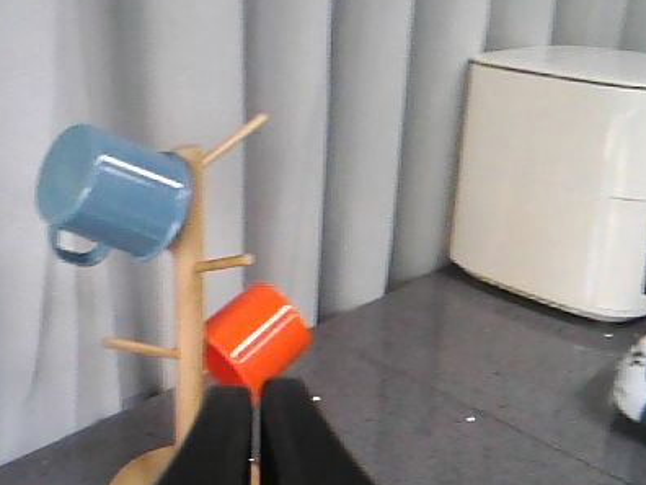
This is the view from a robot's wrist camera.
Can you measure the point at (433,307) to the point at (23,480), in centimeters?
Straight line: 49.1 centimeters.
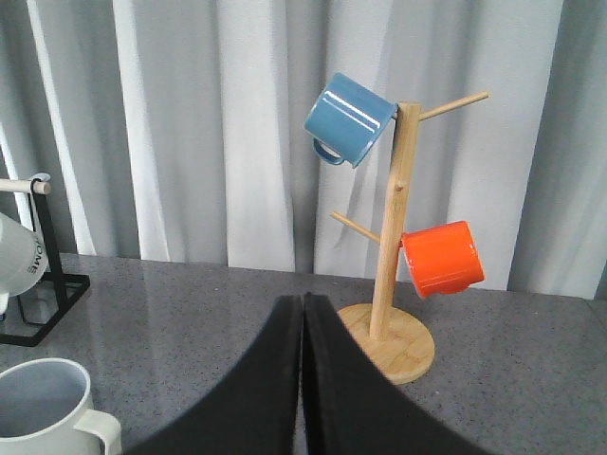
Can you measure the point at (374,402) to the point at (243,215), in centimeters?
Straight line: 62.5 centimeters.
